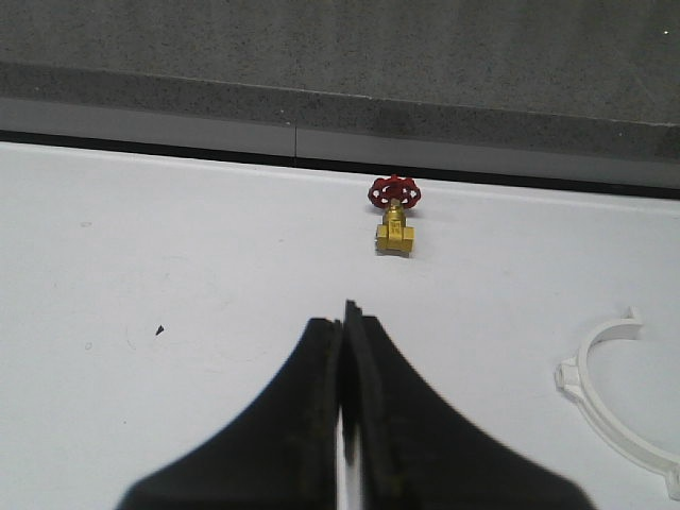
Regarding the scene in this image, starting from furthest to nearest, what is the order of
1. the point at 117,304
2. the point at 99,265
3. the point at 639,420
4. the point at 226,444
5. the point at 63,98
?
the point at 63,98 > the point at 99,265 > the point at 117,304 > the point at 639,420 > the point at 226,444

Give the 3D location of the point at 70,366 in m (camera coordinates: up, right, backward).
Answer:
(-0.098, -0.197, -0.383)

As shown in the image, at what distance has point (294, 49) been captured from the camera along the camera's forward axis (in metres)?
0.57

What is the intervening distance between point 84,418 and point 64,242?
0.591 feet

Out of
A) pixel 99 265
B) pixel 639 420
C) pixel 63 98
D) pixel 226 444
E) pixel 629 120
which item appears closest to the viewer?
pixel 226 444

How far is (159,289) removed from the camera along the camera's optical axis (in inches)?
17.30

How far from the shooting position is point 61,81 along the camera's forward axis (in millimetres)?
523

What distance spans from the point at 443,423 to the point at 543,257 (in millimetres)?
460

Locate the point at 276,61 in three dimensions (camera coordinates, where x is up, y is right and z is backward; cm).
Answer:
(17.9, -6.8, -55.1)

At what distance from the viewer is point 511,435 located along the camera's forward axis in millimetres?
367

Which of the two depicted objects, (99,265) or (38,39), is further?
(38,39)

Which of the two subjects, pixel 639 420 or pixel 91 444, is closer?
pixel 91 444

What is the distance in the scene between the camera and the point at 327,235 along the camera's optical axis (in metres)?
0.50

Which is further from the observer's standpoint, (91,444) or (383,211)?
(383,211)

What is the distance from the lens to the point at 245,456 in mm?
65

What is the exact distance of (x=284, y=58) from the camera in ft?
1.82

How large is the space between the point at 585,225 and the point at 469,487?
53.3 centimetres

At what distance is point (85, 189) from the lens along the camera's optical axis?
52.7 cm

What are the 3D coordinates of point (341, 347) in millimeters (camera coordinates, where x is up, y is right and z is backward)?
(-25, 0, -111)

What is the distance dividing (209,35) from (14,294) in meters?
0.34

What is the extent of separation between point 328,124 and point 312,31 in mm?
148

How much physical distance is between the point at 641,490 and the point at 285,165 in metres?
0.43

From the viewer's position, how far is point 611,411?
385 millimetres
